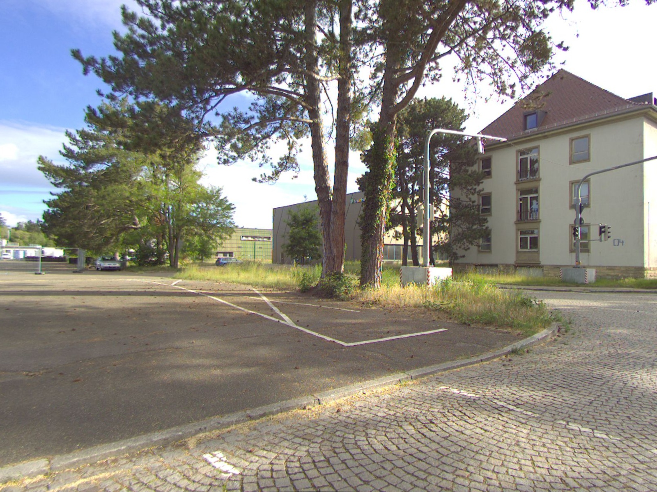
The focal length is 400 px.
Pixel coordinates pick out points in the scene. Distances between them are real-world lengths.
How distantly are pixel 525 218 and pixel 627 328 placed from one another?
3009cm

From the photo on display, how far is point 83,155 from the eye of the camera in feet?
137

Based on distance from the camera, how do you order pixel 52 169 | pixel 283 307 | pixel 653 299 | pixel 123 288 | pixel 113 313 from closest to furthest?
pixel 113 313
pixel 283 307
pixel 123 288
pixel 653 299
pixel 52 169

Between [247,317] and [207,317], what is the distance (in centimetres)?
85

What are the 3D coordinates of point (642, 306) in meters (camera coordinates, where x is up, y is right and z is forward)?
(-1.79, 9.55, 12.58)

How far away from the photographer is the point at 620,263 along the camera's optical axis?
3088 cm

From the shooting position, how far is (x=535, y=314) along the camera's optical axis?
29.5ft

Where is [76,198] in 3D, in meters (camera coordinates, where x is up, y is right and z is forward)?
(4.40, -24.12, 38.05)

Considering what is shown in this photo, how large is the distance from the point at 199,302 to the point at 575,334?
28.3ft

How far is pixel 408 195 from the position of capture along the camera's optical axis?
36.3 meters

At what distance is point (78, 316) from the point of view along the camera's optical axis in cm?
818

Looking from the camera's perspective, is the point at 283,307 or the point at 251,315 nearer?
the point at 251,315

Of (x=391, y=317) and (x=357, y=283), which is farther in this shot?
(x=357, y=283)

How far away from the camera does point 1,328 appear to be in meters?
6.96

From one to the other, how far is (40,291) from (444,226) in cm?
3006

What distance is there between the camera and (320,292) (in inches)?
521

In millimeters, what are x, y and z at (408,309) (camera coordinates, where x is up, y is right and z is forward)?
(-1520, 1995, 10147)

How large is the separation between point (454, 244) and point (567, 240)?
11011 mm

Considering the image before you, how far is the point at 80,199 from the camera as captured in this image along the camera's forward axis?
3816 cm

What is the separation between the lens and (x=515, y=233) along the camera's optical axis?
3749 centimetres

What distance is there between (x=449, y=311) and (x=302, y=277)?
19.5ft

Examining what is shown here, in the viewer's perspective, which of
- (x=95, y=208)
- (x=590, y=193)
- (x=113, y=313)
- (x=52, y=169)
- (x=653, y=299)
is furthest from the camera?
(x=95, y=208)

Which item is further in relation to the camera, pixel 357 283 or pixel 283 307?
pixel 357 283
